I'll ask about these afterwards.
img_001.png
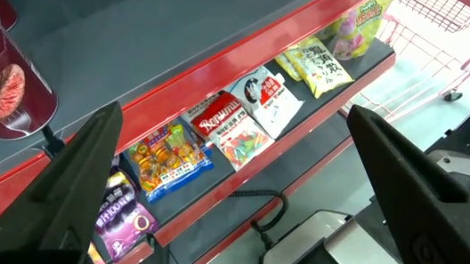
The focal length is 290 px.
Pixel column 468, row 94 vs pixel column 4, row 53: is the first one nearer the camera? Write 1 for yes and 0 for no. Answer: 0
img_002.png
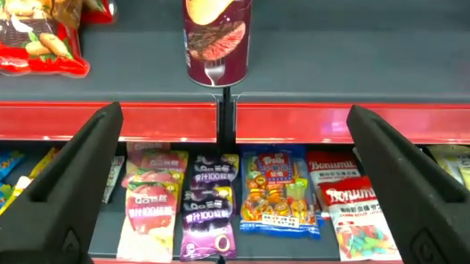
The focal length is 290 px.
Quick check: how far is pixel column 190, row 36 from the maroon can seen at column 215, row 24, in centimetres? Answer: approx 2.9 cm
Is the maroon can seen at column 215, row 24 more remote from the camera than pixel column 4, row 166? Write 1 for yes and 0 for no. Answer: 0
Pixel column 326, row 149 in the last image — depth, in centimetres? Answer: Roughly 77.7 cm from the viewpoint.
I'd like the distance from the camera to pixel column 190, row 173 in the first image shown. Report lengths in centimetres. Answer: Maybe 65.4 cm.
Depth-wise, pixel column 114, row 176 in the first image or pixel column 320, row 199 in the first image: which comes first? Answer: Pixel column 114, row 176 in the first image, it seems.
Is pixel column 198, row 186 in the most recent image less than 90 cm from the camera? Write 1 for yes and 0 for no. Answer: 1
